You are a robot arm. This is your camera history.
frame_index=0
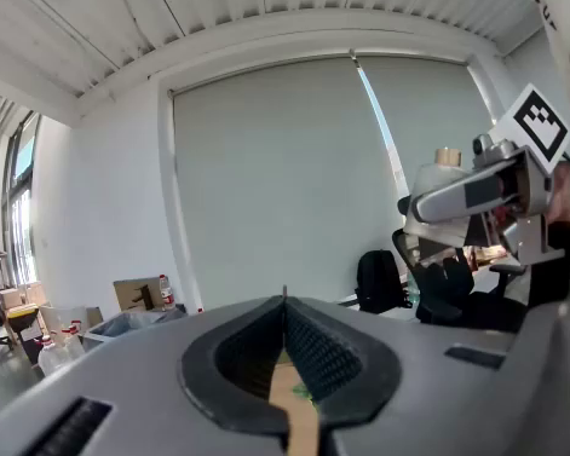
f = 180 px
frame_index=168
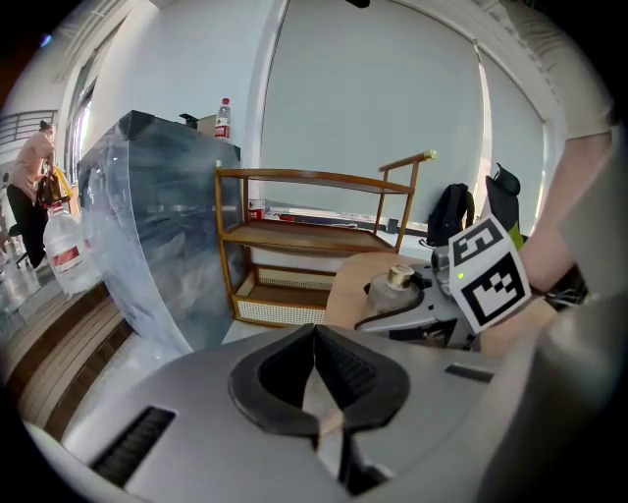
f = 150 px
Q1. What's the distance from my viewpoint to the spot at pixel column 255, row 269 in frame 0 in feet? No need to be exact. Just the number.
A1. 4

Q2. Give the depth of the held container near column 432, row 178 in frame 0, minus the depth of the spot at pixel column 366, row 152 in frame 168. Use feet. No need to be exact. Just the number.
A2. -2

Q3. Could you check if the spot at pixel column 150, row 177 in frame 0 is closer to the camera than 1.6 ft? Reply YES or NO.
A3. NO.

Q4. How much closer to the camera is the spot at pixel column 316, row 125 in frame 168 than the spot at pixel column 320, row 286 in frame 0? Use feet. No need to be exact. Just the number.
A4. 2

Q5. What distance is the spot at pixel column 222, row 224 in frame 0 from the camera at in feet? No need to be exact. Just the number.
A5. 4

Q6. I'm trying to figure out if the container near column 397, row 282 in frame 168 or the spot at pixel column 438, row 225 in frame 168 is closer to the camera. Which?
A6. container near column 397, row 282 in frame 168

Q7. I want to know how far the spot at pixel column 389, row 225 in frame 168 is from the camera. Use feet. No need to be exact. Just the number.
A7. 3

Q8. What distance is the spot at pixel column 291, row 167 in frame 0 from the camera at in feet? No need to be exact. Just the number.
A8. 4

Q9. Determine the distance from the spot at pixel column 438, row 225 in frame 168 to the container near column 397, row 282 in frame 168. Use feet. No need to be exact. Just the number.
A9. 3

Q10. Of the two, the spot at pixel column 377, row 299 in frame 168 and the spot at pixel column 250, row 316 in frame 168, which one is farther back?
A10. spot at pixel column 250, row 316 in frame 168

